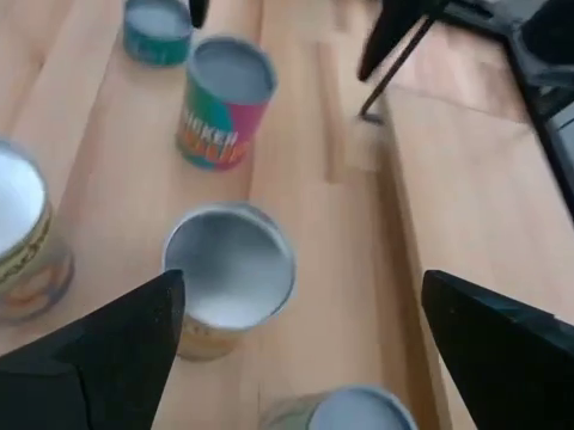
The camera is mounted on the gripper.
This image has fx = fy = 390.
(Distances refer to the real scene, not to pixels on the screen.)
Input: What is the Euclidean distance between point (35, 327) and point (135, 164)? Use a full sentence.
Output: Point (35, 327) and point (135, 164) sit about 13.6 centimetres from each other.
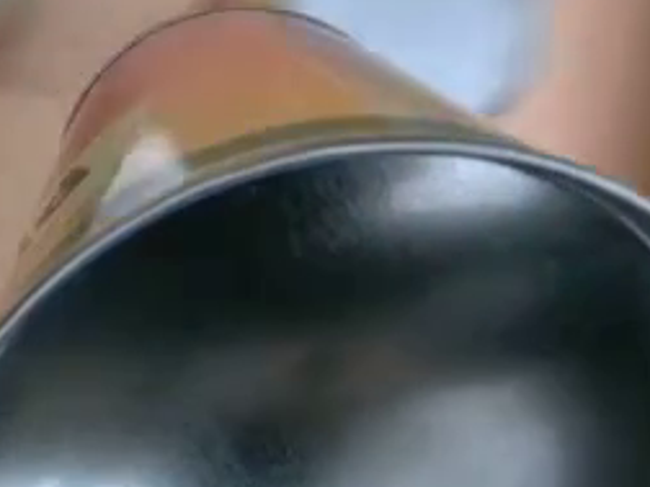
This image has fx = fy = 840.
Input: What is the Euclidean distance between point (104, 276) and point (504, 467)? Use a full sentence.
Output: Point (104, 276) and point (504, 467) sit about 4.2 centimetres from each other.
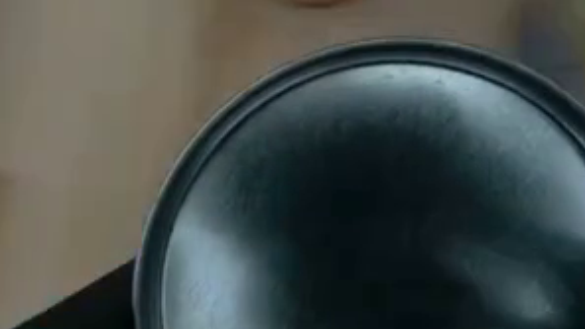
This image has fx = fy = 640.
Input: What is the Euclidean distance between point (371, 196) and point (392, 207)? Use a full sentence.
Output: Point (371, 196) and point (392, 207) sit about 0.3 centimetres from each other.
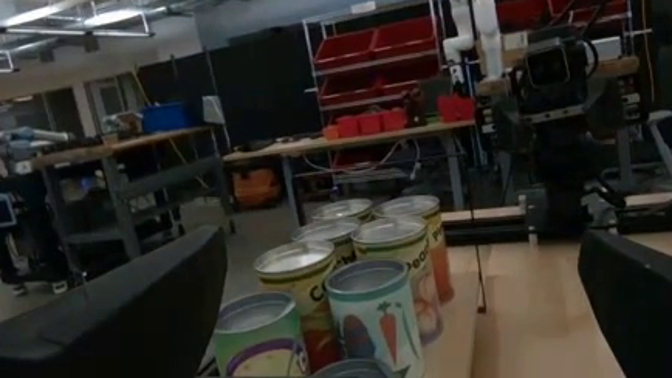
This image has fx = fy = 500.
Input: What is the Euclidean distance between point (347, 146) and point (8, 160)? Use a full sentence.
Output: Point (347, 146) and point (8, 160) sit about 278.9 centimetres from each other.
